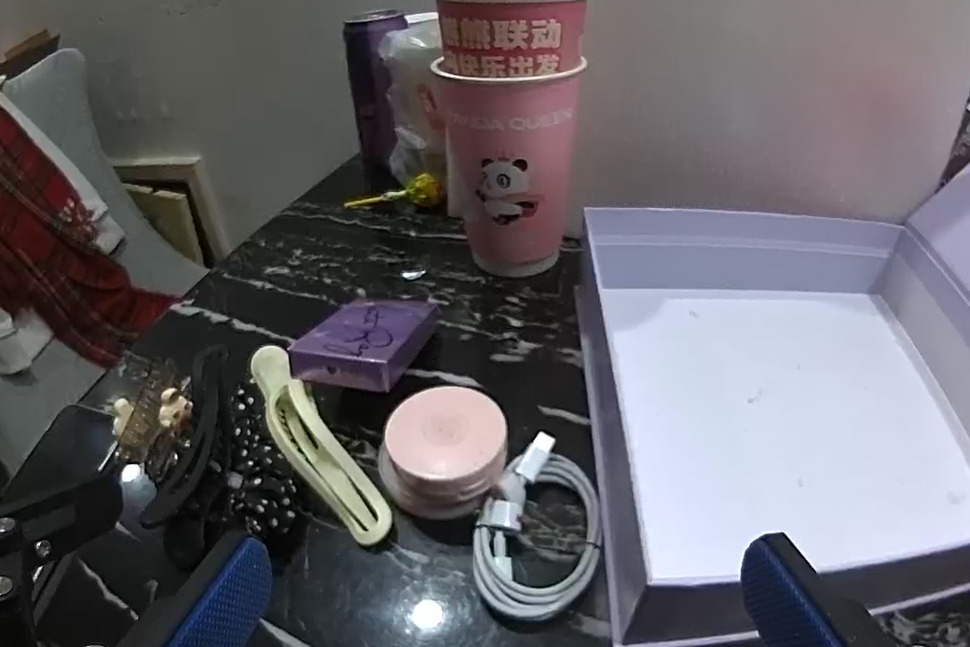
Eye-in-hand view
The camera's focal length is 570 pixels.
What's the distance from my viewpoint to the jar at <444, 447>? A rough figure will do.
9 in
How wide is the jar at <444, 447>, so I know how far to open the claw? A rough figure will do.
2 in
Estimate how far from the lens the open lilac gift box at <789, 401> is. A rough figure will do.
11 in
